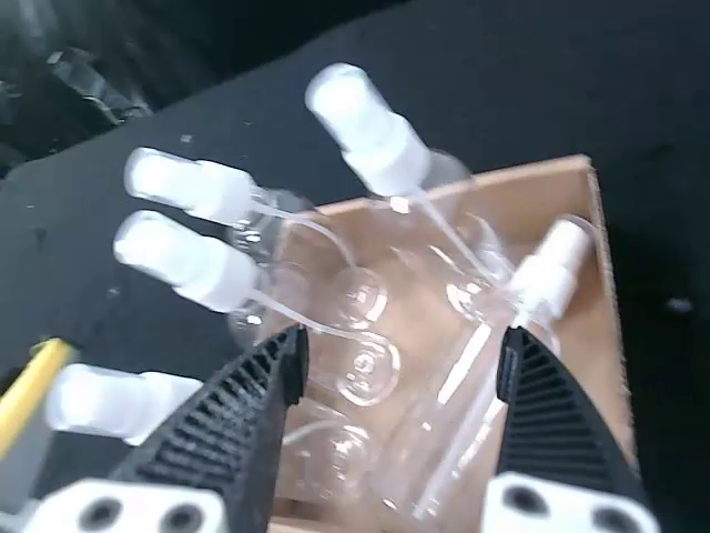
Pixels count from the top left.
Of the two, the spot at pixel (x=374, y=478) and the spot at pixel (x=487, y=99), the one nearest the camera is the spot at pixel (x=374, y=478).
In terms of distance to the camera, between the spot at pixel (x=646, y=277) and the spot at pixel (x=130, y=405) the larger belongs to the spot at pixel (x=646, y=277).
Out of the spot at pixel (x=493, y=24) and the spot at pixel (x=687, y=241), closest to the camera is the spot at pixel (x=687, y=241).
